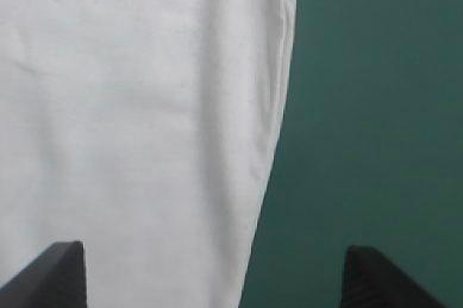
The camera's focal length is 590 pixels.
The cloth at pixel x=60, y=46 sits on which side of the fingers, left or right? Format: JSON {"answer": "left"}
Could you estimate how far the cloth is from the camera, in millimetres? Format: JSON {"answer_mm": 234}
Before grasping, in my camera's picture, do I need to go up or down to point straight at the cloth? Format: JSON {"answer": "up"}
